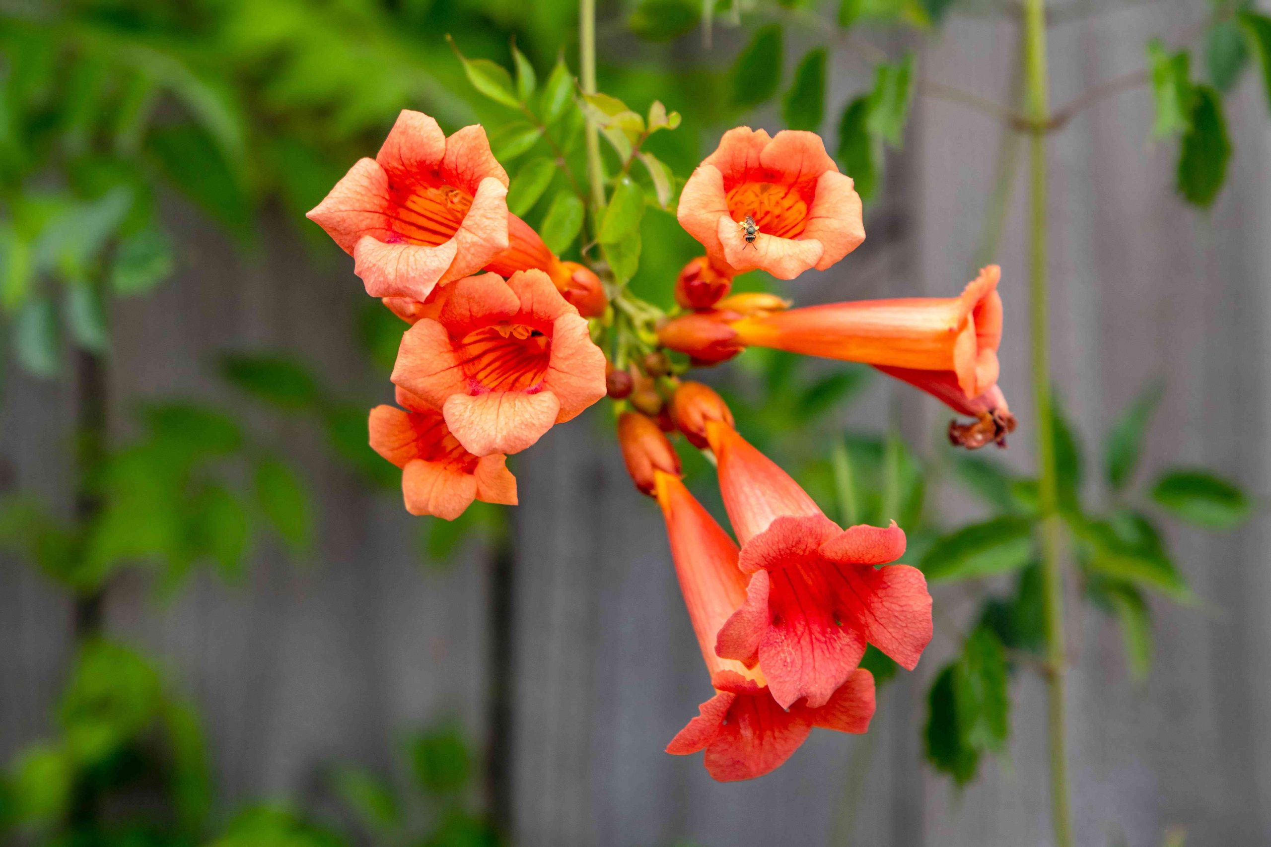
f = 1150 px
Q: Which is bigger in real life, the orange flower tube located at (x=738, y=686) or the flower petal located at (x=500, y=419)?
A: orange flower tube
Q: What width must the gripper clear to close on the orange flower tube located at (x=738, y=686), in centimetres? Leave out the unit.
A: 4.7
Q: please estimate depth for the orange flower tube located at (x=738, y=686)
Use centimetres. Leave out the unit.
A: 24.3
